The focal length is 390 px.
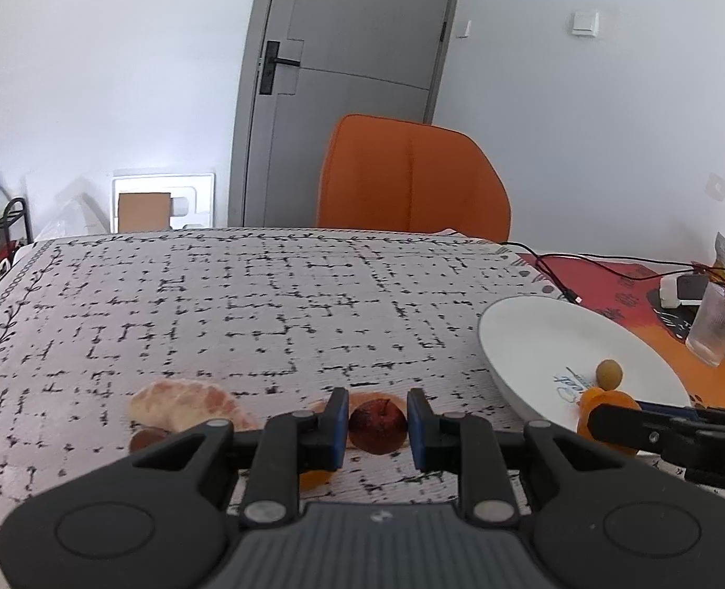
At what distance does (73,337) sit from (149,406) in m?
0.117

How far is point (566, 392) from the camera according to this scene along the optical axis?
282mm

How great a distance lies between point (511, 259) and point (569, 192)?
0.653 meters

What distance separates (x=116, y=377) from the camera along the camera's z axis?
22.1 centimetres

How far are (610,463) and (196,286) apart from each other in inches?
13.81

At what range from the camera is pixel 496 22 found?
118.7 centimetres

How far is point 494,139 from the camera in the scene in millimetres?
1290

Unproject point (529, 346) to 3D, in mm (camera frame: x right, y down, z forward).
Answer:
(148, 46, 322)

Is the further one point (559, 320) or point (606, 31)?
point (606, 31)

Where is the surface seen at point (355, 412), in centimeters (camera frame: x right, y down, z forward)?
(-0.3, 4.1, 13.3)

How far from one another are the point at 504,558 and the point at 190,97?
1696 millimetres

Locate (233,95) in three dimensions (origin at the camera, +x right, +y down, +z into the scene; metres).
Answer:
(-0.532, -0.815, 1.384)

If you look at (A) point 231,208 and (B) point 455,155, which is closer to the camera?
(B) point 455,155

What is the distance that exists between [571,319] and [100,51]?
1791 millimetres

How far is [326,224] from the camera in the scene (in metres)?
0.682

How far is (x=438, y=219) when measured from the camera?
33.86 inches

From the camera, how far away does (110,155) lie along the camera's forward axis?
131.1 cm

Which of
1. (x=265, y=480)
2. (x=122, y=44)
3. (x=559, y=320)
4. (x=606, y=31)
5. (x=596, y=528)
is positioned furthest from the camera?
(x=122, y=44)

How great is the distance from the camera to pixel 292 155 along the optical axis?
1581mm

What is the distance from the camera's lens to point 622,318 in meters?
0.457

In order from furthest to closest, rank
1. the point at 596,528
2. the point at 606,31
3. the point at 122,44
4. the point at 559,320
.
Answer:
1. the point at 122,44
2. the point at 606,31
3. the point at 559,320
4. the point at 596,528

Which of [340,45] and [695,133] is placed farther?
[340,45]

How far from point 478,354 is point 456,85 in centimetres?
154.3
